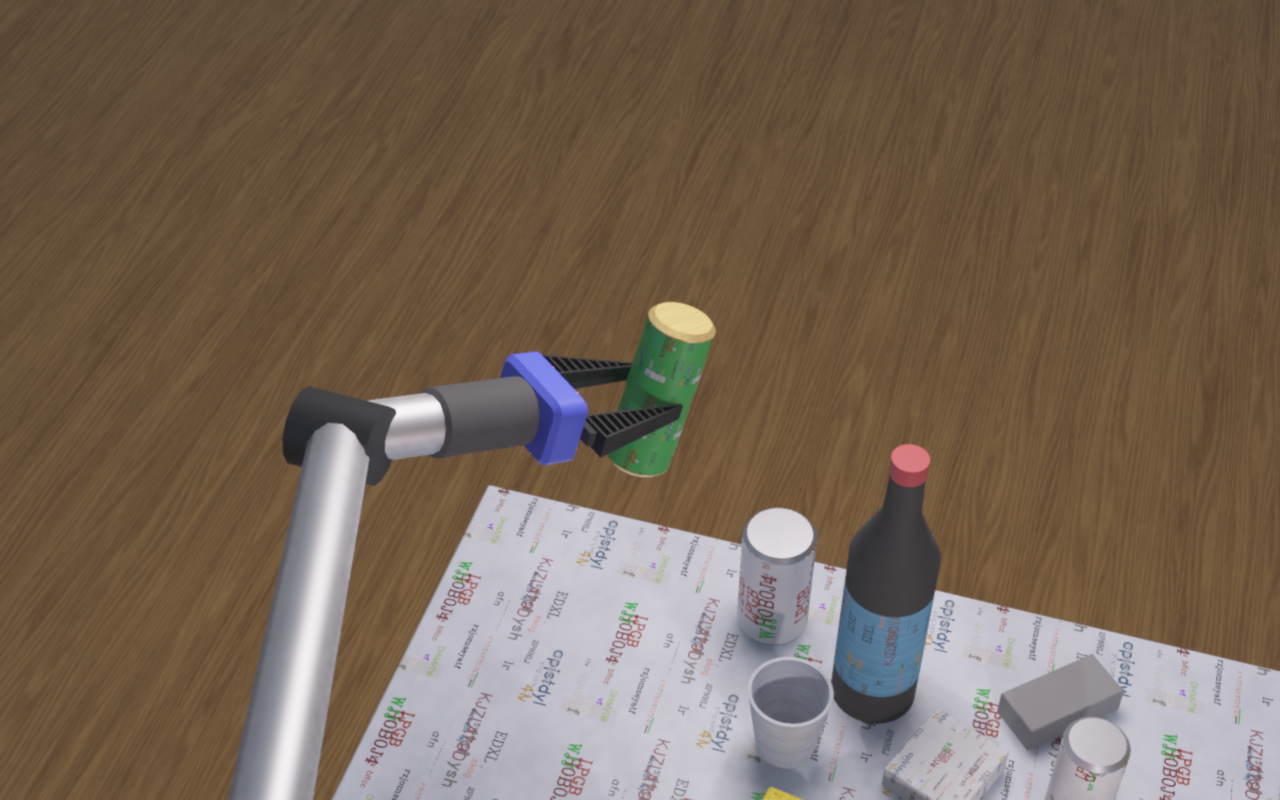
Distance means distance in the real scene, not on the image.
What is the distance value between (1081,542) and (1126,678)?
1.389 m

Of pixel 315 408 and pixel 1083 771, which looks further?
pixel 1083 771

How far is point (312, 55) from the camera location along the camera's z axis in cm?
398.4

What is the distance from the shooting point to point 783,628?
163.4cm

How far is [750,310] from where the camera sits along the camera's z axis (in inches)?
133.59

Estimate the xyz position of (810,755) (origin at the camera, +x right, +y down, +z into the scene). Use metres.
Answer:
(0.148, 0.308, 1.560)

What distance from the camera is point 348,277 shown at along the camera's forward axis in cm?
345.2

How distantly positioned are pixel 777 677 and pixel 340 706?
1338mm

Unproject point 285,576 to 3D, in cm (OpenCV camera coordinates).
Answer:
(-20.9, 10.4, 106.3)

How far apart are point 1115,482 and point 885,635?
1.695 metres

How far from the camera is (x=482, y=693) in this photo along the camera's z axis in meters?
1.613

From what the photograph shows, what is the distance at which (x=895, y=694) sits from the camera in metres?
1.566

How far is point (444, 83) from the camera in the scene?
154.02 inches

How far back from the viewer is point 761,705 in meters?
1.563

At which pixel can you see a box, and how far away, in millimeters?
[945,762], 1533 millimeters

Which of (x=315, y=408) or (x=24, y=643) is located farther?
(x=24, y=643)

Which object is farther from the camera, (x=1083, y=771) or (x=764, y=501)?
(x=764, y=501)

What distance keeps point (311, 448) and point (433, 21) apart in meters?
3.043
